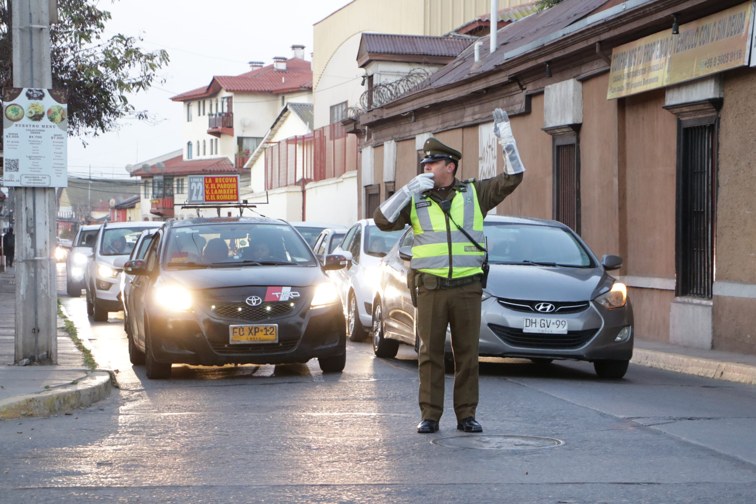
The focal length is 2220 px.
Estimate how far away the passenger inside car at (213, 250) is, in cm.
2157.8
